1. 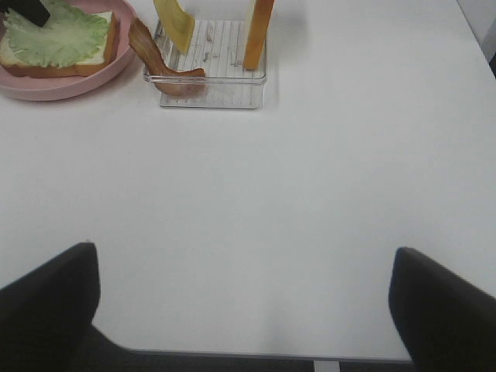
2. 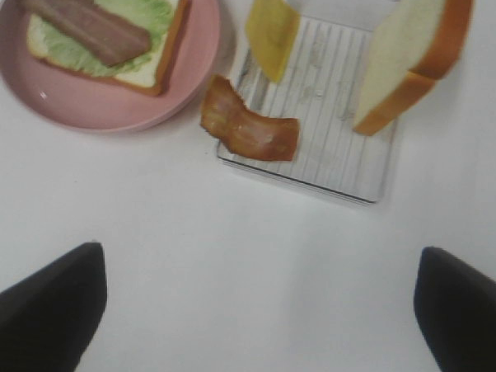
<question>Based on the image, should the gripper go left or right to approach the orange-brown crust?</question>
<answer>right</answer>
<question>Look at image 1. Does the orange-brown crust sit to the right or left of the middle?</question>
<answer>left</answer>
